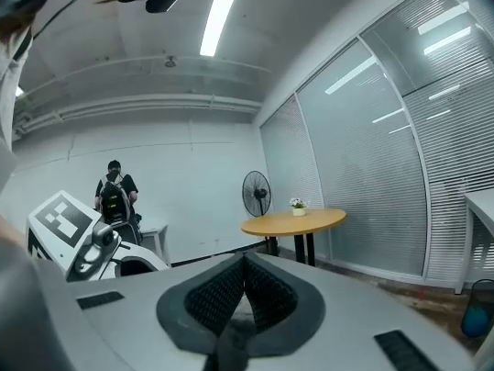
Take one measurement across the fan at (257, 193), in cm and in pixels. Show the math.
Physical size ≈ 49.9 cm
Edge pixels: (242, 193), (270, 193)
Apparent size = 270 - 242 = 28 px
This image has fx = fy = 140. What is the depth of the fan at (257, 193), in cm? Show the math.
Depth = focal length × physical size / apparent size = 140 × 49.9 / 28 = 249.5 cm
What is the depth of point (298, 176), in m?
1.955
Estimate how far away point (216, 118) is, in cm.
269.5
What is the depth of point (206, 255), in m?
2.268
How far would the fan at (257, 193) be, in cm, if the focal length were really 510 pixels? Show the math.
Depth = focal length × physical size / apparent size = 510 × 49.9 / 28 = 908.9 cm
